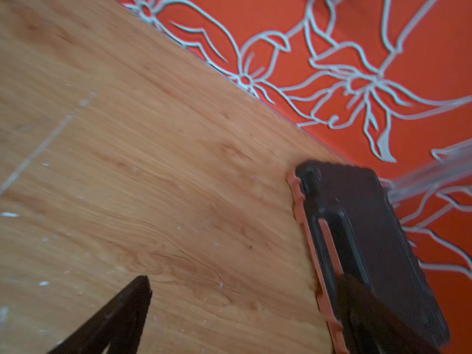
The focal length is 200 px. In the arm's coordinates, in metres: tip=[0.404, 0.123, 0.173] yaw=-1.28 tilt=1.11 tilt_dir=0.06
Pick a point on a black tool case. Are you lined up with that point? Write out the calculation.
Black tool case: at (375, 232)
Spot straight below the gripper: (185, 303)
Offset right in the picture ~ 0.283 m
Offset up in the picture ~ 0.098 m
Picture right, in the arm's axes = (cos(yaw), sin(yaw)) = (cos(-1.28), sin(-1.28)) = (0.287, -0.958)
Picture up, in the arm's axes = (-sin(yaw), cos(yaw)) = (0.958, 0.287)
Move = offset right * picture right + offset up * picture up = 0.283 * (0.287, -0.958) + 0.098 * (0.958, 0.287) = (0.175, -0.243) m
New position = tip + move = (0.404, 0.123) + (0.175, -0.243) = (0.579, -0.120) m
Distance to move = sqrt(0.175**2 + (-0.243)**2) = 0.299 m
Lined up (within 0.02 m)? 0.299 >= 0.02, so no
